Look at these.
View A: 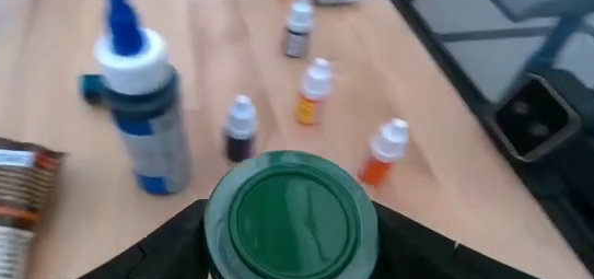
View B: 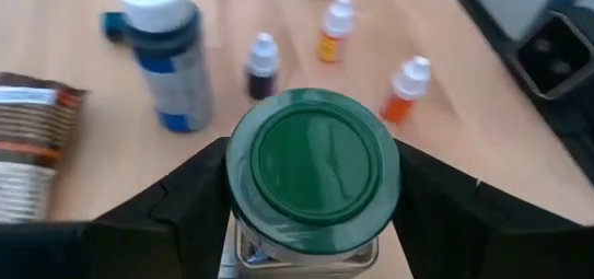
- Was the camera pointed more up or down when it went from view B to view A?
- up
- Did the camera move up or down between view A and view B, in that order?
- down
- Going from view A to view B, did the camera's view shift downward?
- yes
